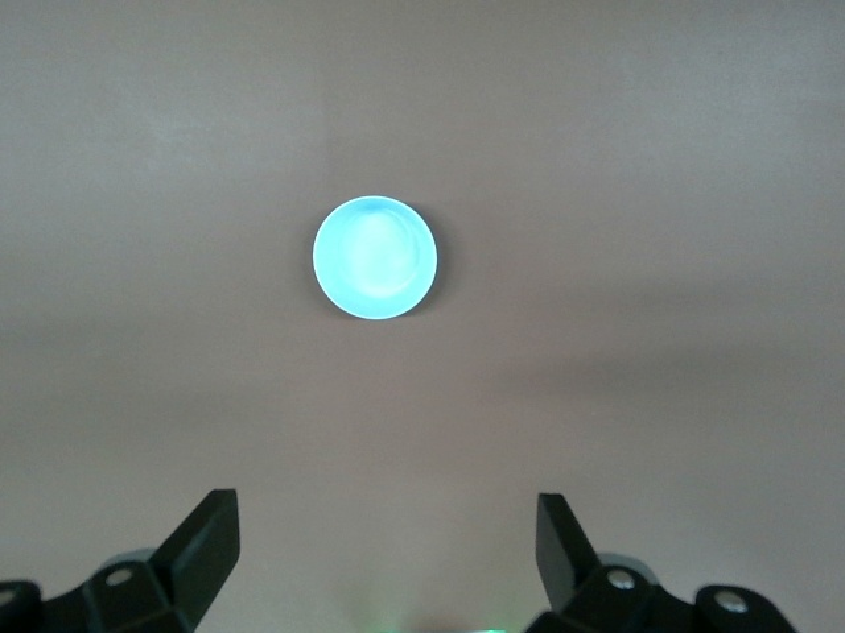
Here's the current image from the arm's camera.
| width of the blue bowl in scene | 12.4 cm. |
